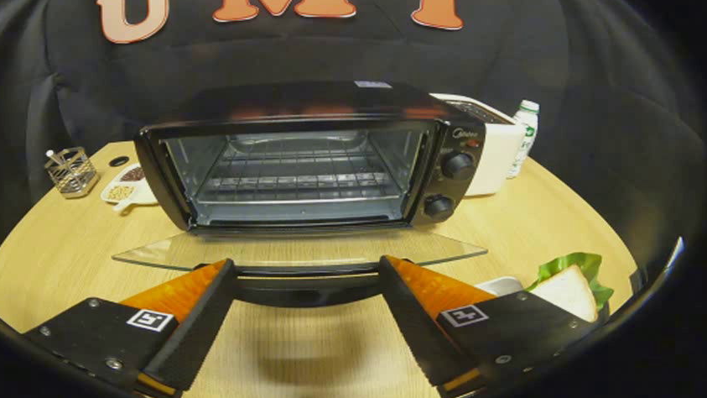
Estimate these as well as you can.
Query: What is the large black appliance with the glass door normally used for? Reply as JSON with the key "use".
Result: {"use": "baking, toasting or heating food"}
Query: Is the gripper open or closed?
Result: The gripper is open.
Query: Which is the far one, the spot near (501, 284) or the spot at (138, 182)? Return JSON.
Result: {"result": "spot at (138, 182)"}
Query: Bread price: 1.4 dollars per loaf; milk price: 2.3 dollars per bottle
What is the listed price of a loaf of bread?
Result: 1.4 dollars per loaf
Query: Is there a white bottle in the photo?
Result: Yes, there is.
